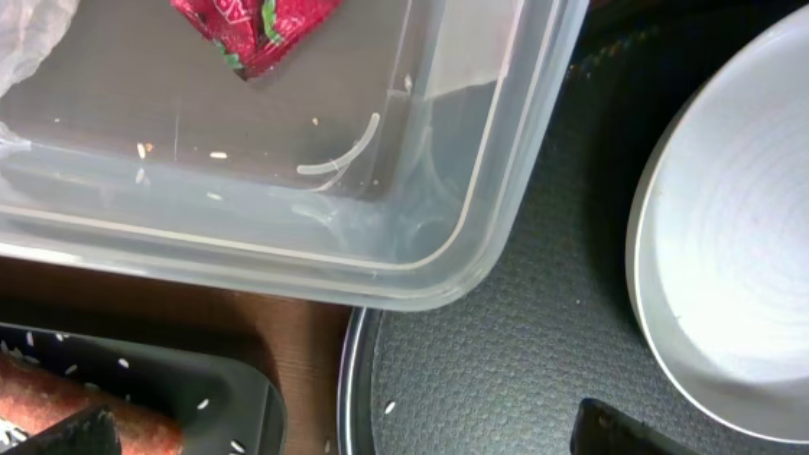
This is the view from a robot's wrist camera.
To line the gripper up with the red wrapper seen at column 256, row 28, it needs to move 0.03 metres to the left.
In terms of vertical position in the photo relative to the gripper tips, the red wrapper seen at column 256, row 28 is further up.
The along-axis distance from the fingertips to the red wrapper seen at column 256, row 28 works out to 0.11 metres.
